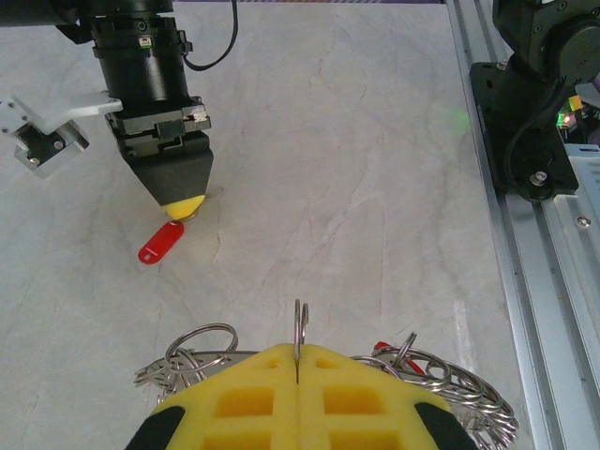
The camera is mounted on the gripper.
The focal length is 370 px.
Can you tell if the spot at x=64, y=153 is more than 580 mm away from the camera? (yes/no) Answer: no
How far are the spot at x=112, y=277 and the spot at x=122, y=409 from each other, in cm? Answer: 10.7 cm
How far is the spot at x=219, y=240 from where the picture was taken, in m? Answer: 0.326 m
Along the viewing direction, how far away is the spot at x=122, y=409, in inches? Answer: 9.9 in
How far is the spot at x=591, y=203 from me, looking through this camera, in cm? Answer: 32.6 cm
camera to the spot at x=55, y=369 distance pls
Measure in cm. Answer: 26.9 cm
